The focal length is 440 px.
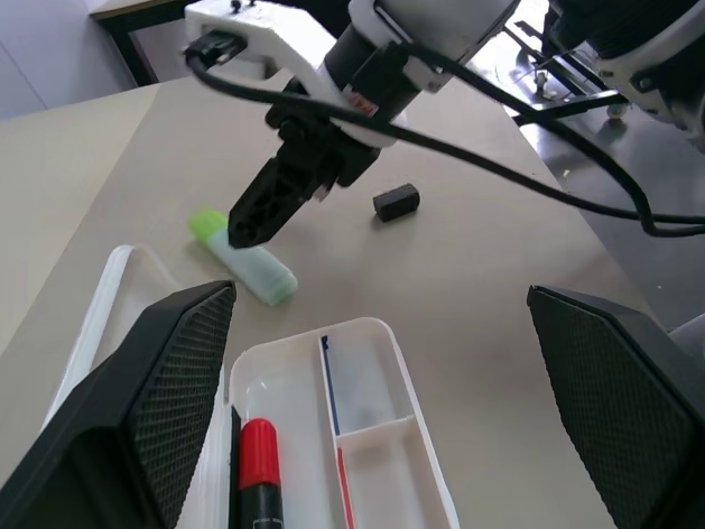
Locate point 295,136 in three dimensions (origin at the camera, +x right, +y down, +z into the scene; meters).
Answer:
(-0.029, -0.064, 0.222)

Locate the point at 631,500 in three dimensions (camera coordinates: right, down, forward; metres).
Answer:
(0.042, 0.036, 0.066)

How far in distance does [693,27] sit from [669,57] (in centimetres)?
1.5

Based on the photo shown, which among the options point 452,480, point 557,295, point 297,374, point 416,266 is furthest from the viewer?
point 416,266

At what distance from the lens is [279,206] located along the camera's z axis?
0.245 metres

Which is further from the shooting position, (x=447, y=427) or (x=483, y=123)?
(x=483, y=123)

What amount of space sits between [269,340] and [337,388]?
0.186 feet

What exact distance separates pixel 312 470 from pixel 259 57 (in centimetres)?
19.5

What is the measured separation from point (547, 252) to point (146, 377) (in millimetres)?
258

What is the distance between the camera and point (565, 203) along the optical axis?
29.5cm

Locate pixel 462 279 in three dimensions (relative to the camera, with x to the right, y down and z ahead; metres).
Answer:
(0.066, 0.009, 0.268)

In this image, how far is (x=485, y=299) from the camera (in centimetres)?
25.3

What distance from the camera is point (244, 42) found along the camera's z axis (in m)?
0.205

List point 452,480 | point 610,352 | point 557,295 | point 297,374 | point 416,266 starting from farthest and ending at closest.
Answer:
1. point 416,266
2. point 297,374
3. point 452,480
4. point 557,295
5. point 610,352

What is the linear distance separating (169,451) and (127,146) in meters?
0.517

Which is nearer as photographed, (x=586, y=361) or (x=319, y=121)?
(x=586, y=361)

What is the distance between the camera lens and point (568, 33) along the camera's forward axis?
0.219 metres

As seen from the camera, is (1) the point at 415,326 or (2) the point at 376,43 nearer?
(2) the point at 376,43

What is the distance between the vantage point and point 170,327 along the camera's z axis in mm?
71

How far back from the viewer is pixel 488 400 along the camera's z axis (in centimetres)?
21.0

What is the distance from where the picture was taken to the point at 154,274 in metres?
0.192

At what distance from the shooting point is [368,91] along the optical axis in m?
0.202

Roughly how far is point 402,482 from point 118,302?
0.134 m
